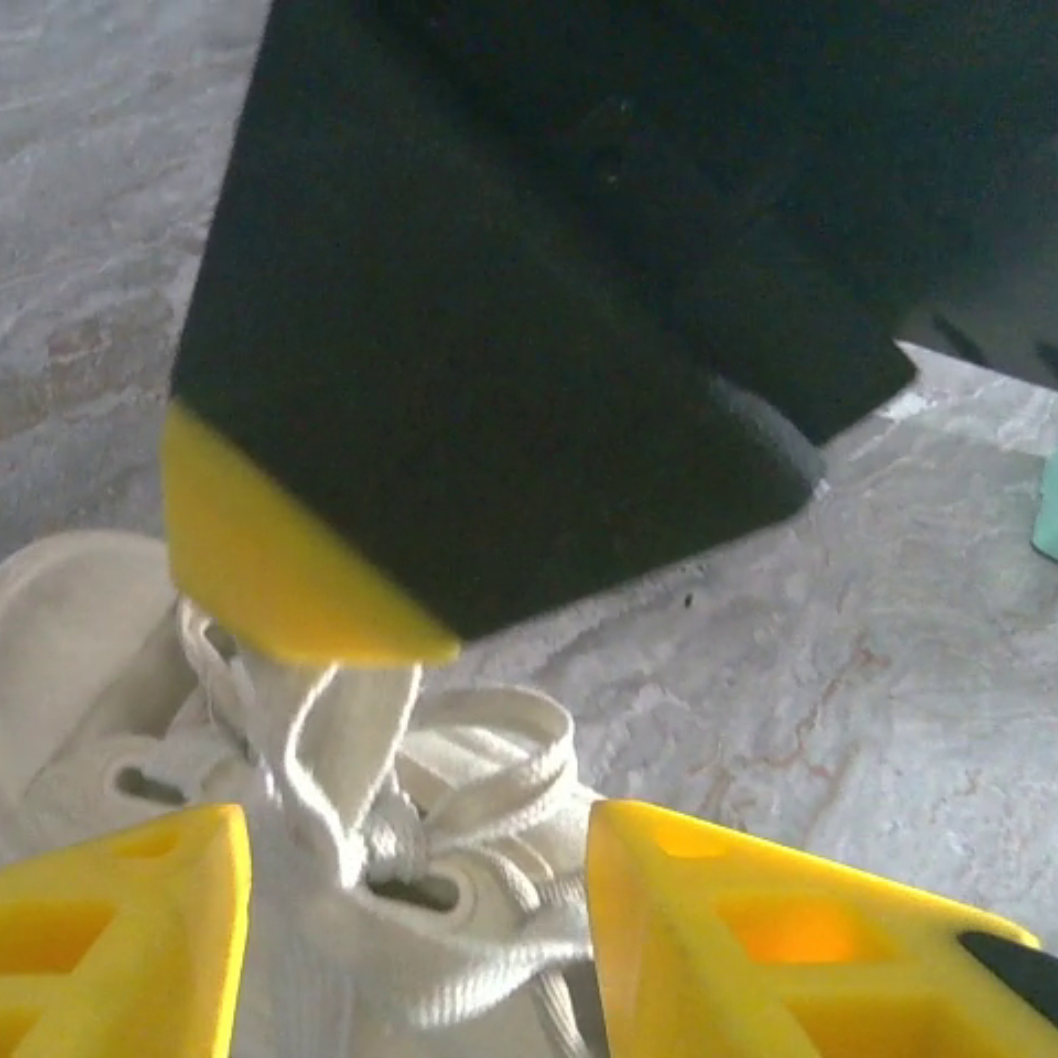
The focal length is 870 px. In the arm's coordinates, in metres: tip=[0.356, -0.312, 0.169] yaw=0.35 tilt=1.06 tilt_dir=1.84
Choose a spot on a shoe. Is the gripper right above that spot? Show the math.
Shoe: pixel (422, 931)
Where the gripper would land: (364, 952)
Offset right in the image ≈ 0.010 m
Offset up in the image ≈ 0.004 m
Image right, in the arm's axes = (cos(yaw), sin(yaw)) = (cos(0.35), sin(0.35)) = (0.939, 0.343)
Image up, in the arm's axes = (-sin(yaw), cos(yaw)) = (-0.343, 0.939)
Move = offset right × image right + offset up × image up = 0.010 × (0.939, 0.343) + 0.004 × (-0.343, 0.939) = (0.008, 0.007) m
New position = tip + move = (0.356, -0.312) + (0.008, 0.007) = (0.364, -0.305) m
Distance to move = √(0.008² + 0.007²) = 0.011 m
Lined up (within 0.02 m)? 0.011 < 0.02, so yes
